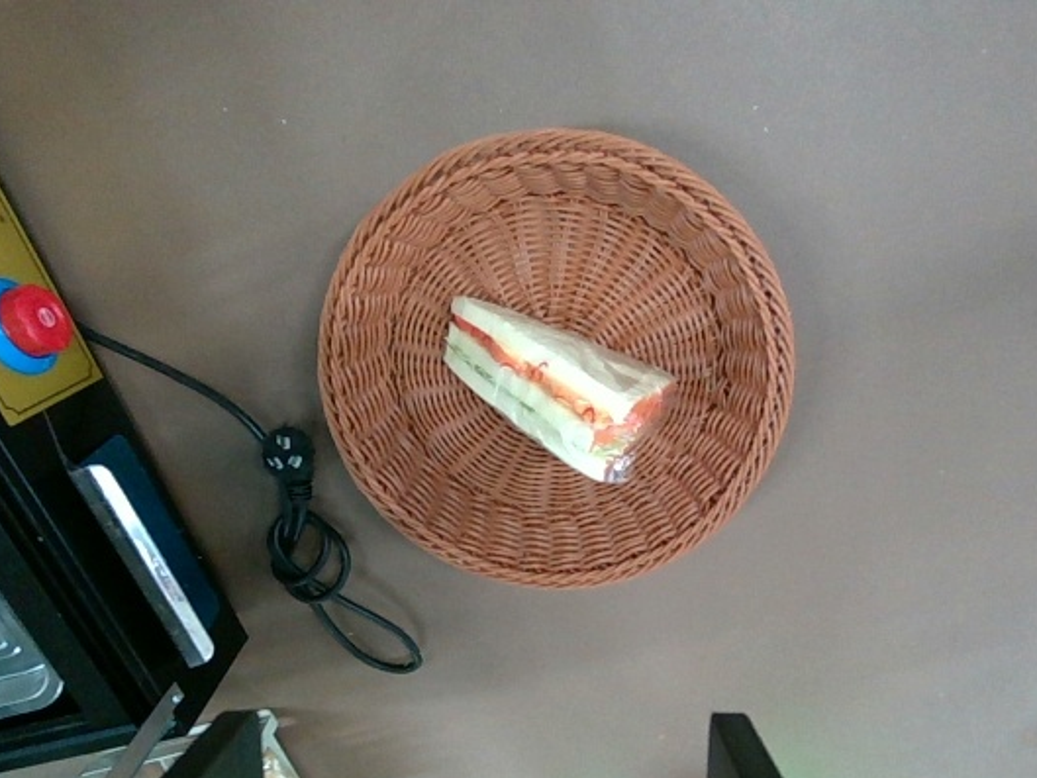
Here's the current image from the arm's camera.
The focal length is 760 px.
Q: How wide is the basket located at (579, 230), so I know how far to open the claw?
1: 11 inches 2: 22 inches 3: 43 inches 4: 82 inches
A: 1
